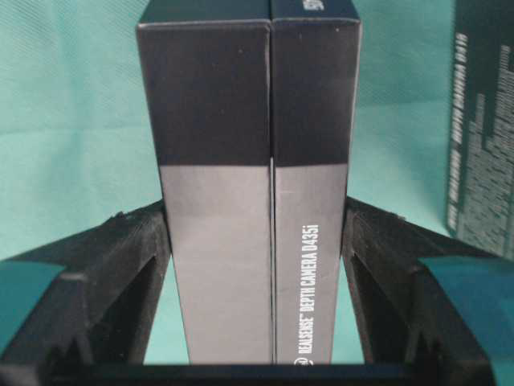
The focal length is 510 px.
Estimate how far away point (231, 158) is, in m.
0.14
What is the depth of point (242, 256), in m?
0.15
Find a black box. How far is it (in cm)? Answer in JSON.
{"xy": [204, 48], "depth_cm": 11.9}
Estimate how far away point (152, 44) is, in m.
0.12
